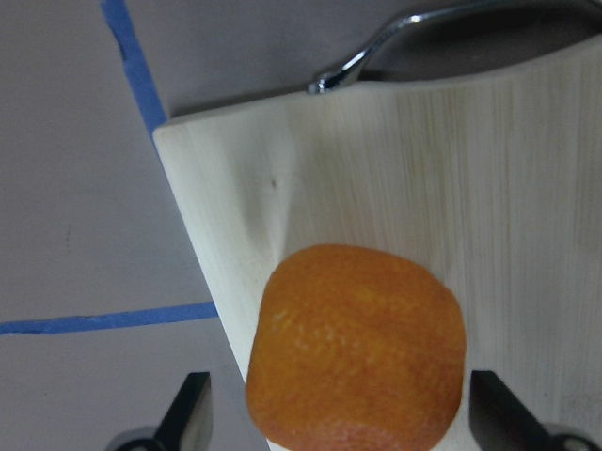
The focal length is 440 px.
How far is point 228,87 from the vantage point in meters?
0.176

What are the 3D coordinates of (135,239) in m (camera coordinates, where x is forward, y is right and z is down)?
(0.223, -0.088, 0.008)

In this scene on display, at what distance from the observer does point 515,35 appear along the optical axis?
0.496 ft

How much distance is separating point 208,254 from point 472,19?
136 mm

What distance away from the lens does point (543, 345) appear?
0.635ft

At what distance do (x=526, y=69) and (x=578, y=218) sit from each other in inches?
2.37

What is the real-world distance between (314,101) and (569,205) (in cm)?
9.9

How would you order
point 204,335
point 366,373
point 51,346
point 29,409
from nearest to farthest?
point 366,373 < point 204,335 < point 51,346 < point 29,409

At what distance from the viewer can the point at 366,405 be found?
139 mm

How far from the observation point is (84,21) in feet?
0.561

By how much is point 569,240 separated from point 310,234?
0.323ft

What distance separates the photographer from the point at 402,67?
0.533 ft

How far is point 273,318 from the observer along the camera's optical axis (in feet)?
0.520

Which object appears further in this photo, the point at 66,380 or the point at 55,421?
the point at 55,421

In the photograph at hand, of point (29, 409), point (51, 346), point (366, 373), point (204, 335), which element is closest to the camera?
point (366, 373)

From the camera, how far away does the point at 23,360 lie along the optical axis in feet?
0.930

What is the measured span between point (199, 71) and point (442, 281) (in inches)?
5.09

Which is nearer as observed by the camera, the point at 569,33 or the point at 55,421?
the point at 569,33

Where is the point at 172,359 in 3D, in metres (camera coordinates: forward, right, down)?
(0.262, -0.081, 0.081)

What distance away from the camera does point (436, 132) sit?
150 mm

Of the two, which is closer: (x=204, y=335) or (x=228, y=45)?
(x=228, y=45)

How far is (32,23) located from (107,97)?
0.038m

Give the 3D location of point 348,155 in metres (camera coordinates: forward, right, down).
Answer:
(0.158, 0.014, -0.025)
